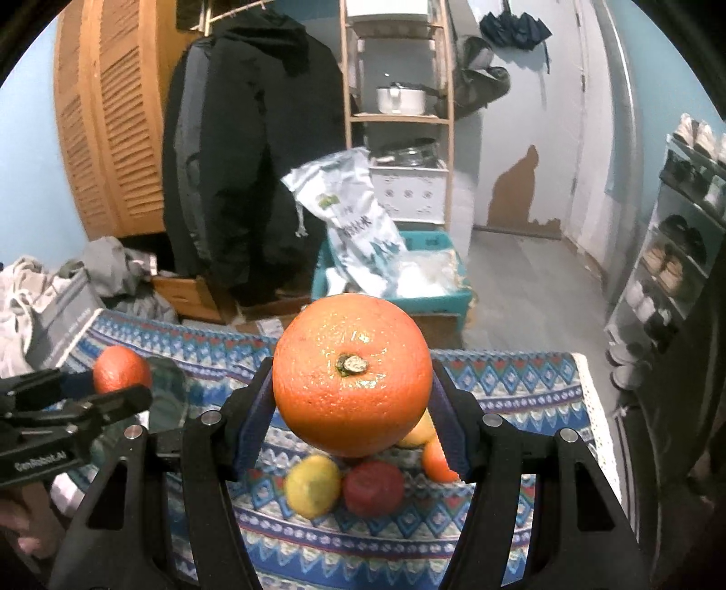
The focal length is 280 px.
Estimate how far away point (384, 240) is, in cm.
70.1
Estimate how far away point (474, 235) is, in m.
1.553
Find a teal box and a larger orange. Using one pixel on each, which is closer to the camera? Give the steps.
Teal box: pixel (454, 304), depth ≈ 57.8 cm
Larger orange: pixel (351, 367), depth ≈ 8.3 cm
Depths: 8.3 < 57.8
Closer to the camera: larger orange
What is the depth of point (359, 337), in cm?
9.0
